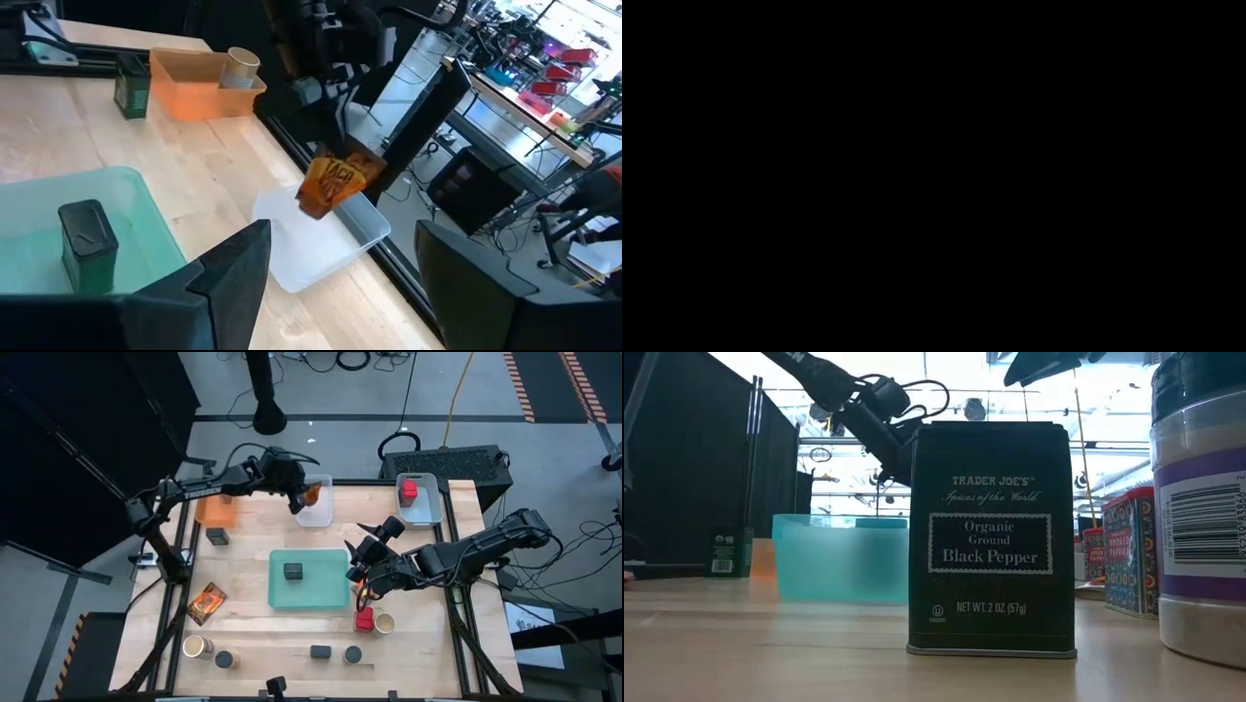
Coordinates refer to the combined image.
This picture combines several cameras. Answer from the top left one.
(1) Tell me how far the end effector's fingertips are from the orange-red printed packet at pixel 332,185.
A. 36.2 centimetres
B. 25.6 centimetres
Solution: B
